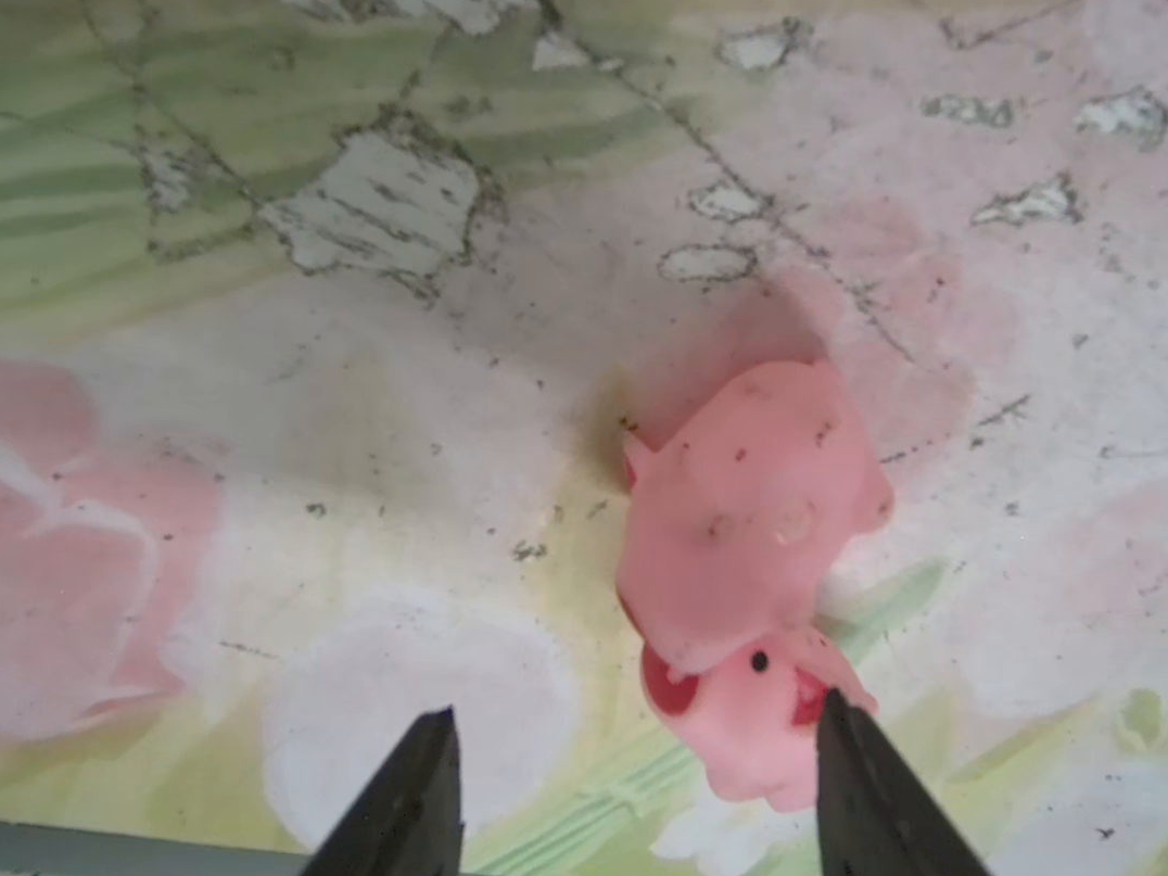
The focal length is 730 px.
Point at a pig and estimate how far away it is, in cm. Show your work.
Position in the image: (760, 487)
Edges: (694, 413), (796, 627)
Size in the image = sqrt((796 - 694)^2 + (627 - 413)^2) = 237 px
True size: about 3.3 cm
Depth = focal length * true size / size in the image = 730 * 3.3 / 237 = 10.2 cm
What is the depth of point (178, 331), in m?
0.10
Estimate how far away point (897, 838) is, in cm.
7.4
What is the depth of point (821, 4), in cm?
10.4
